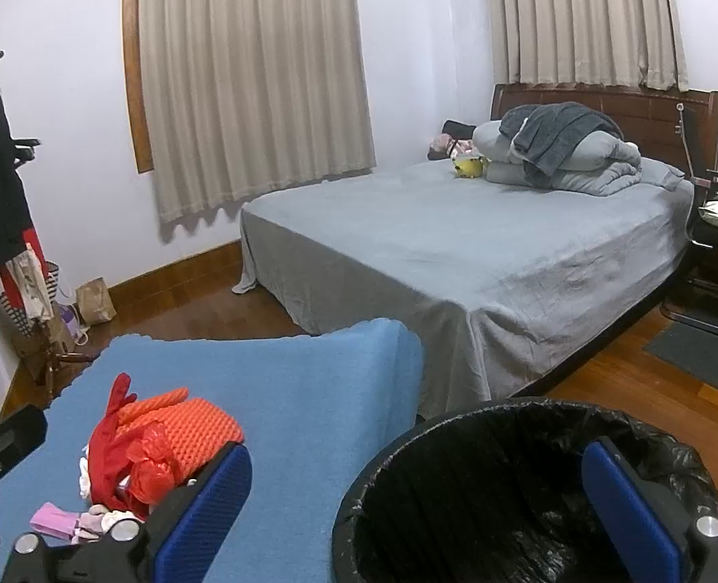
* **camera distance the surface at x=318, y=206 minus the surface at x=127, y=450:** 1.4 m
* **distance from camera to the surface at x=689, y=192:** 1.5 m
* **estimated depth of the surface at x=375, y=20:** 2.7 m
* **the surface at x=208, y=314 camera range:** 2.1 m
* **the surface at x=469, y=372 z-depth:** 0.9 m
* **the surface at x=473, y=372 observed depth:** 0.9 m
